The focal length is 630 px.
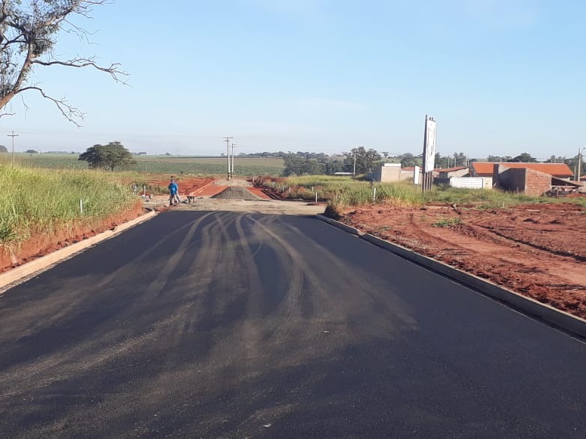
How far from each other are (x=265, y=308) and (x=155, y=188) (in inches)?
1798

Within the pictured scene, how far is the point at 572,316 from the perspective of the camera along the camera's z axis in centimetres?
819

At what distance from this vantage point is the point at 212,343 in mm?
7276

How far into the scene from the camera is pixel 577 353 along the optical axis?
23.0 ft

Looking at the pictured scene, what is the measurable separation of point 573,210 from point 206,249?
79.3ft

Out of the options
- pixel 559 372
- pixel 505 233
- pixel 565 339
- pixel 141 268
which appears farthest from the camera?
pixel 505 233

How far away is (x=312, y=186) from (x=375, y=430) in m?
54.7

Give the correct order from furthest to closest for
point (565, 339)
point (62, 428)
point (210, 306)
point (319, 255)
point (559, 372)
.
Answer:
point (319, 255) > point (210, 306) > point (565, 339) > point (559, 372) > point (62, 428)

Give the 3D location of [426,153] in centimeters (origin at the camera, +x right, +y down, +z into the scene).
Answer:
(871, -435, 4131)

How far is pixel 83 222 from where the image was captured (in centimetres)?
1819

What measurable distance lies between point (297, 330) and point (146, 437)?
3390mm

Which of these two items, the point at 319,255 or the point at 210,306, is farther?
the point at 319,255

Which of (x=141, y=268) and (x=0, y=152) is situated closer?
(x=141, y=268)

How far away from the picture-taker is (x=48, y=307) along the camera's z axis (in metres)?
9.10

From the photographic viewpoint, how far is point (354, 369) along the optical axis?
6324 mm

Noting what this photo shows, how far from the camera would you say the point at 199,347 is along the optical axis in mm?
7114

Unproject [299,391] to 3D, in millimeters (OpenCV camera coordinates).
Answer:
(61, 1542, 5664)

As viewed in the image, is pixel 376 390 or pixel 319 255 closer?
pixel 376 390

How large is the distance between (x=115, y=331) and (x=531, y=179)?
2058 inches

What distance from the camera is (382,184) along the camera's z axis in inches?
1396

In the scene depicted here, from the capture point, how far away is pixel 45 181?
65.4 ft

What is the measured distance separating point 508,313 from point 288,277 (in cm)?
425

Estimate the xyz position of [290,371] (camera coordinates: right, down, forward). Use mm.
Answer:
(-22, 1500, 6251)
